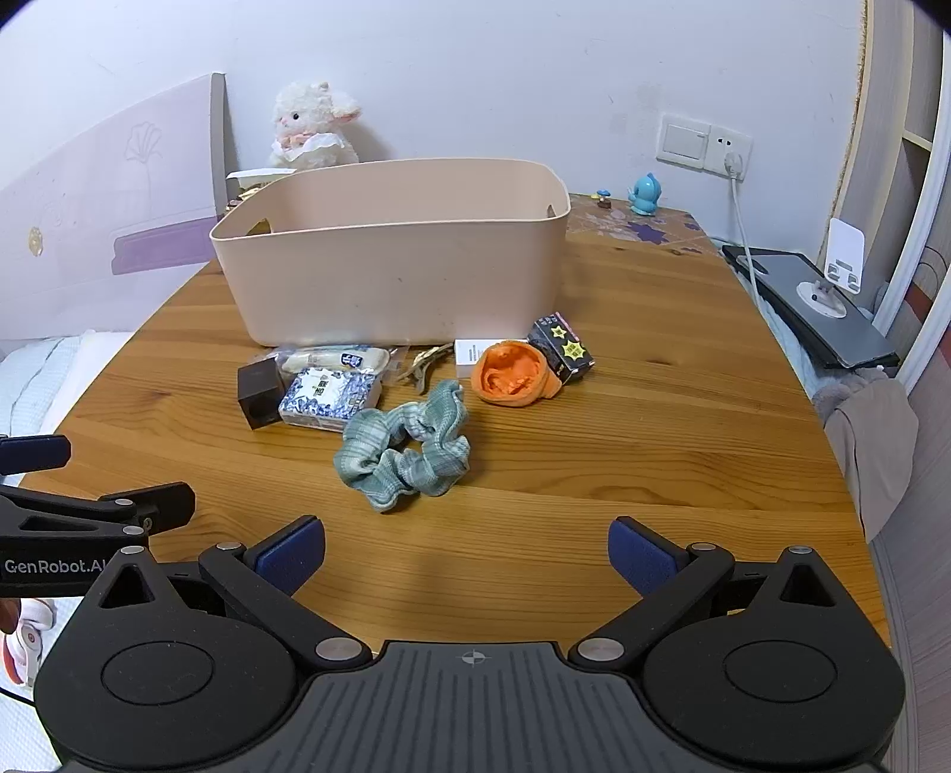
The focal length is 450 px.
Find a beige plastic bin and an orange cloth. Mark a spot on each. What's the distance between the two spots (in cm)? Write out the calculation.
Beige plastic bin: at (417, 251), depth ≈ 28.9 cm
Orange cloth: at (513, 374), depth ≈ 32.2 cm
Gap in the image plane ≈ 10.7 cm
Depth gap = 32.2 - 28.9 = 3.3 cm
Total distance = sqrt(gap in the image plane^2 + depth gap^2) = sqrt(10.7^2 + 3.3^2) = 11.2 cm
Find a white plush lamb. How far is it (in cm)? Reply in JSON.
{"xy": [308, 113], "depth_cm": 53.6}
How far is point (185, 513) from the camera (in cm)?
15.8
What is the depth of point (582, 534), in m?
0.246
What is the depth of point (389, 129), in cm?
63.9
